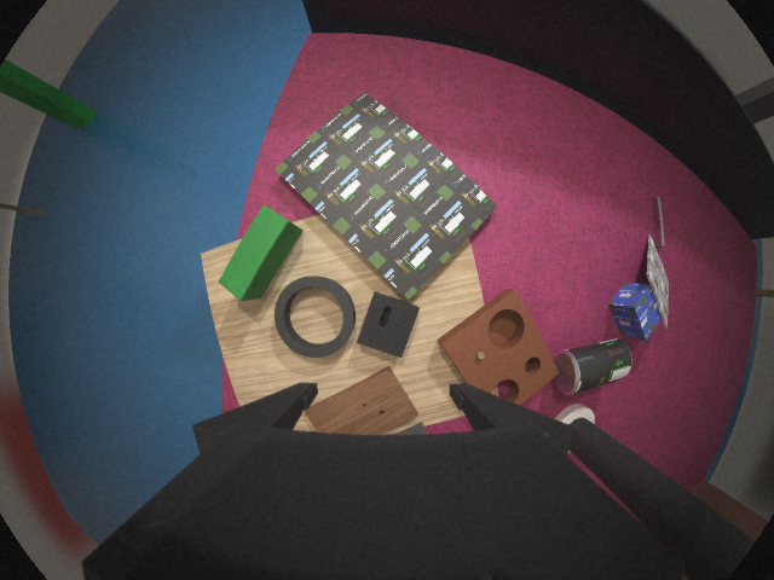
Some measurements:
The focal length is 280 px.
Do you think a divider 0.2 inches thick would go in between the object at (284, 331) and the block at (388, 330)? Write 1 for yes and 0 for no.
1
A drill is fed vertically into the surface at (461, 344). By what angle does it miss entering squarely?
approx. 0°
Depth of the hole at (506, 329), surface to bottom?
approx. 1.0 inches
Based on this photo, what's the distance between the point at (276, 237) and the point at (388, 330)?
approx. 6.6 inches
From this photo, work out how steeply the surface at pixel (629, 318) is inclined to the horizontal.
approx. 90°
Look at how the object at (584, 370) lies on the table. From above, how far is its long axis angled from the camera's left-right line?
approx. 4°
